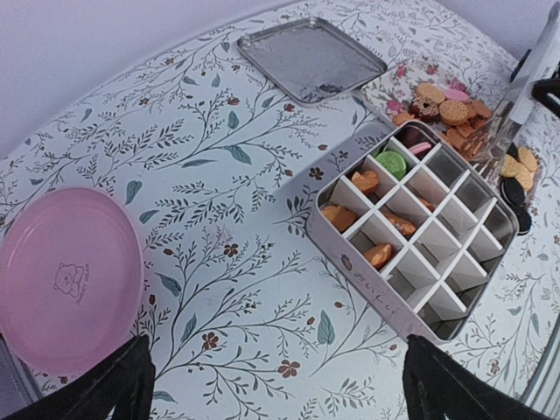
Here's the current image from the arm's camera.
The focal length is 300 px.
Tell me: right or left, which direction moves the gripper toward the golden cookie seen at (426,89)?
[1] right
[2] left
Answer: 1
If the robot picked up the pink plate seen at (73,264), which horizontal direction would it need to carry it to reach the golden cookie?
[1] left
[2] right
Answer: 2
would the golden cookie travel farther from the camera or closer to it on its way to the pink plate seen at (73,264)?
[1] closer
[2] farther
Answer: 1
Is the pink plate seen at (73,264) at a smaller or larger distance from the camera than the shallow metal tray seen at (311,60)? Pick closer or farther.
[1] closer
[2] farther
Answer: 1
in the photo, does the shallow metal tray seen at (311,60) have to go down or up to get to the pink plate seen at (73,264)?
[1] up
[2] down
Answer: 2
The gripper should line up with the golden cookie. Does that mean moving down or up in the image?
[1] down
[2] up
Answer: 2
